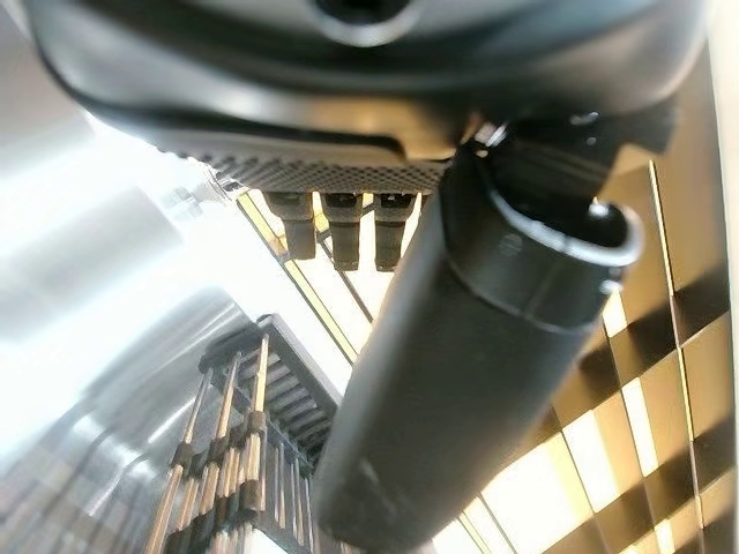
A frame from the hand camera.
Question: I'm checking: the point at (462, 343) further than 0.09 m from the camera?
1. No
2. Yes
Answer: 1

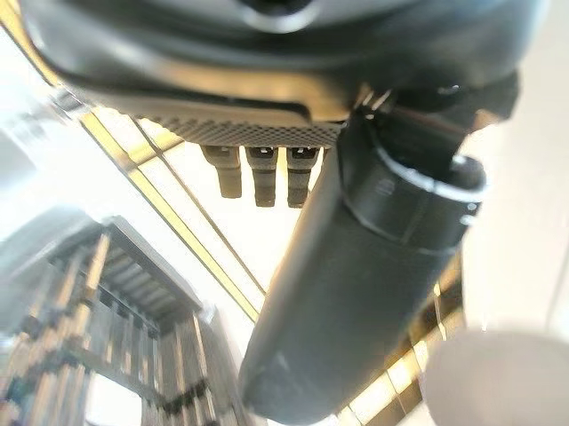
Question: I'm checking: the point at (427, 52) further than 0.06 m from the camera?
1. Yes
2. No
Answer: 2

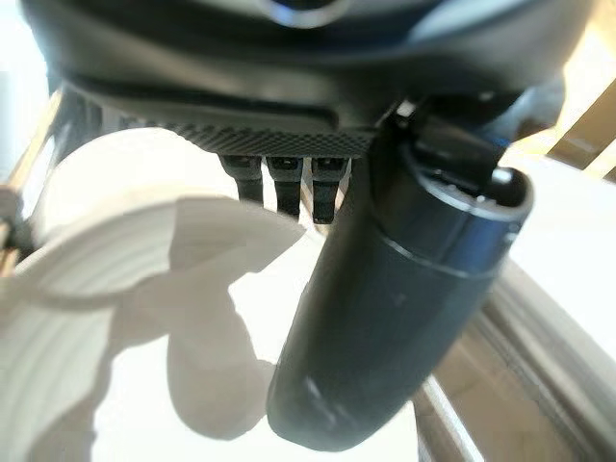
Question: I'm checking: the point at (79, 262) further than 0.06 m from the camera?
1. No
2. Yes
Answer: 2

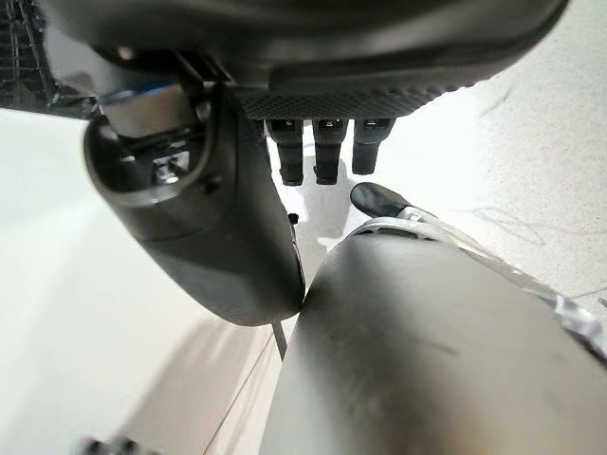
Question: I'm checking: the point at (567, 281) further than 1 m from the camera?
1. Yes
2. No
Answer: 2

